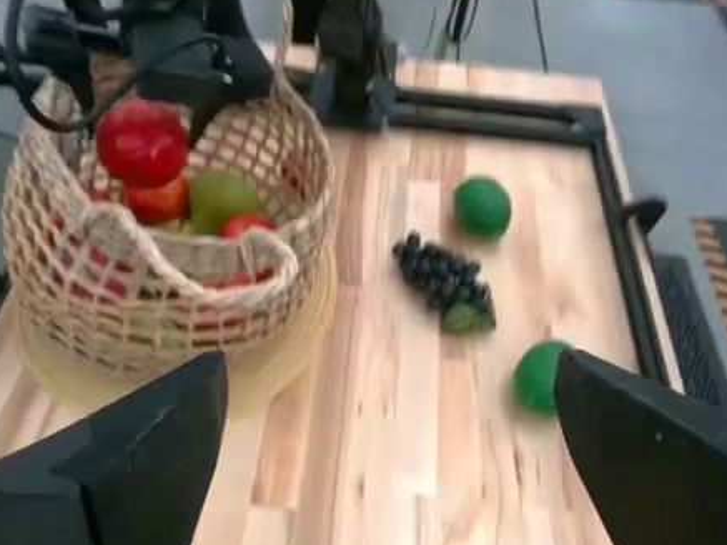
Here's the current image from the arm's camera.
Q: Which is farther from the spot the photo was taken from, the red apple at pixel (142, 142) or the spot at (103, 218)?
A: the red apple at pixel (142, 142)
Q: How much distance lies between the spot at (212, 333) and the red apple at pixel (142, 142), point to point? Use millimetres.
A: 179 millimetres
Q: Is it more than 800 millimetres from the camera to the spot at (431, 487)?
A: no
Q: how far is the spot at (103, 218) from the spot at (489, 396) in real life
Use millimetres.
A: 415 millimetres
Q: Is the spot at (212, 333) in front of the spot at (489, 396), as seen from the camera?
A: yes
